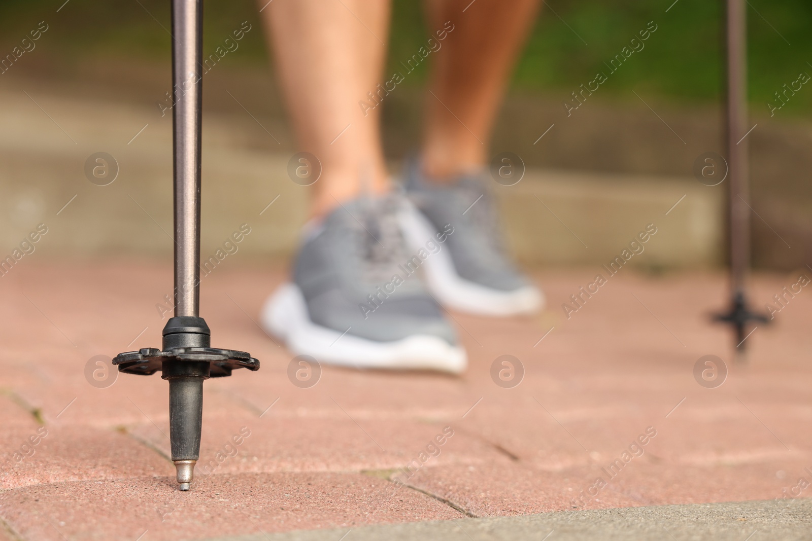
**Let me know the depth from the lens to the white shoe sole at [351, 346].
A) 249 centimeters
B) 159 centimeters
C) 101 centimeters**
C

